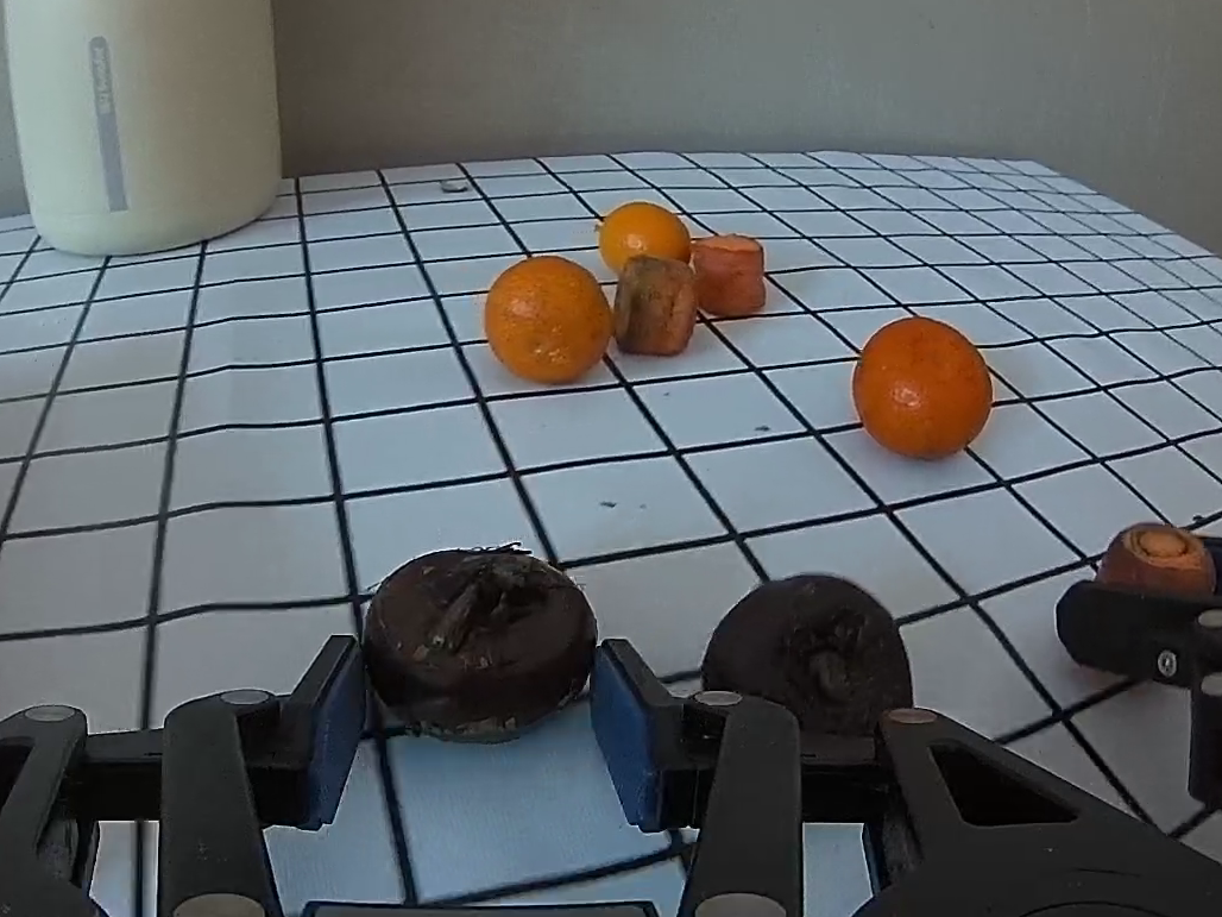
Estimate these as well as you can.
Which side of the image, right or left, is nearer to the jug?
left

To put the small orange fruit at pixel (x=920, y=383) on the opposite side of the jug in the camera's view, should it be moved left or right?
left

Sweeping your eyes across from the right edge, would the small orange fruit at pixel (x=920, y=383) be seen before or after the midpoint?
before

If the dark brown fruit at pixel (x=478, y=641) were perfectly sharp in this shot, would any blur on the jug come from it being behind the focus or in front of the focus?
behind the focus

